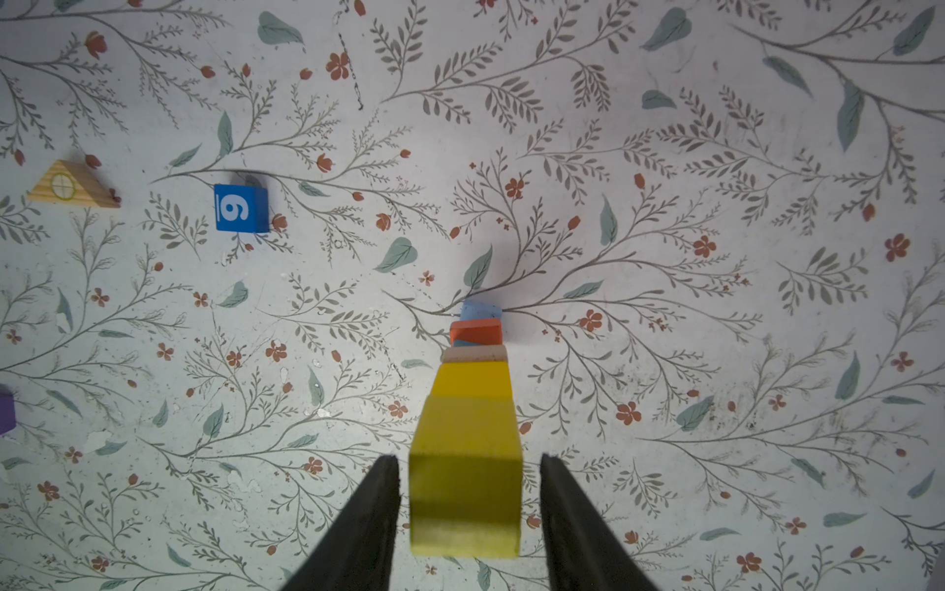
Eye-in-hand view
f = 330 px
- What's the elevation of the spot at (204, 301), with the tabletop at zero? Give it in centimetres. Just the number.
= 0.0
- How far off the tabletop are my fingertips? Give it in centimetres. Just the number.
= 15.7
